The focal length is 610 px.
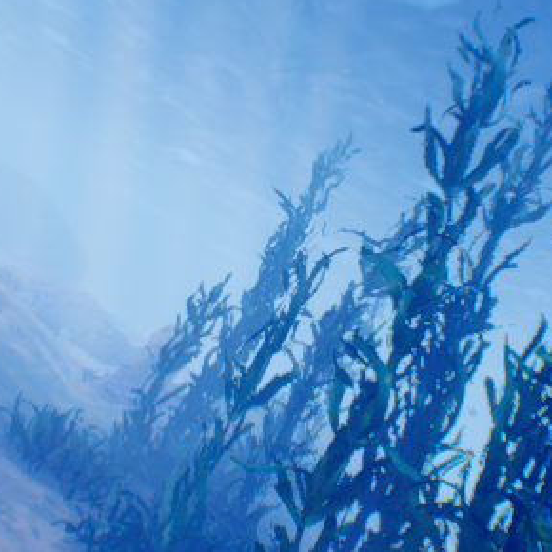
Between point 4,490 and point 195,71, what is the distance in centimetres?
2271

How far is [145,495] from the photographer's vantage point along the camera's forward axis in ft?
33.6

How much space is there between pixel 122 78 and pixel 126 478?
28.1 m

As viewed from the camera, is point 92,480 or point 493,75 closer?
point 493,75

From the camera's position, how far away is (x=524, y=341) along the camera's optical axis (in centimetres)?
4249

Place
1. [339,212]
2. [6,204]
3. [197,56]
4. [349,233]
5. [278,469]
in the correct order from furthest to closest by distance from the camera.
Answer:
[6,204], [349,233], [339,212], [197,56], [278,469]

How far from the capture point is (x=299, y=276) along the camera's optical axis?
25.0 feet

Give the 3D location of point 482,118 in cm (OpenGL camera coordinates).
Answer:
(216, 166, -626)

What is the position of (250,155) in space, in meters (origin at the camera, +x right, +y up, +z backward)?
(-1.46, 7.02, -34.33)

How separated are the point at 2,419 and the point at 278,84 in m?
17.8

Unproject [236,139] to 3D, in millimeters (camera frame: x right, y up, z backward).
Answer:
(-2140, 7591, -32973)

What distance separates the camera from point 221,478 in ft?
36.4

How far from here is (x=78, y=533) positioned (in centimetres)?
721

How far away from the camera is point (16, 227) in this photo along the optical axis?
137 feet

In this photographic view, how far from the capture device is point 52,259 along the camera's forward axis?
1685 inches

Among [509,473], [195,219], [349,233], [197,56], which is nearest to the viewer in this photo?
[509,473]

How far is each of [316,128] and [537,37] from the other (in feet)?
41.4

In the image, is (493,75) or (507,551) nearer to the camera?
(507,551)

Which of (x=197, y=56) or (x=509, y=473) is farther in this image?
(x=197, y=56)

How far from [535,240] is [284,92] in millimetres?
12188

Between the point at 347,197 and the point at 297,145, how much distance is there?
4.89 m

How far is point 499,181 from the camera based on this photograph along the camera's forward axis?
2216 centimetres

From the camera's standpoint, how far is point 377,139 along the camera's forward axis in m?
24.0
